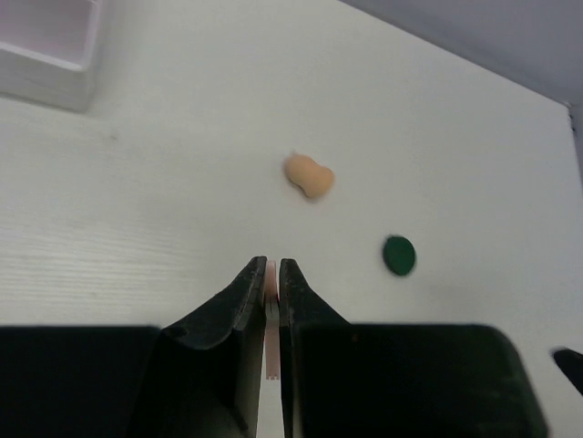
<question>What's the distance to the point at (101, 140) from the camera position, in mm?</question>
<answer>approximately 330 millimeters</answer>
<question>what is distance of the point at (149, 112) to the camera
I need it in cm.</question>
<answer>approximately 35.5 centimeters</answer>
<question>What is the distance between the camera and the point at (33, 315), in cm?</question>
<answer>approximately 27.9 centimeters</answer>
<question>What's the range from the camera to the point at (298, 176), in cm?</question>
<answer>approximately 39.3 centimeters</answer>
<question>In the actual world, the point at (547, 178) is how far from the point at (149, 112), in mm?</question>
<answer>approximately 662 millimeters</answer>
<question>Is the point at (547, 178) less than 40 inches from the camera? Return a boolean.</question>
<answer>true</answer>
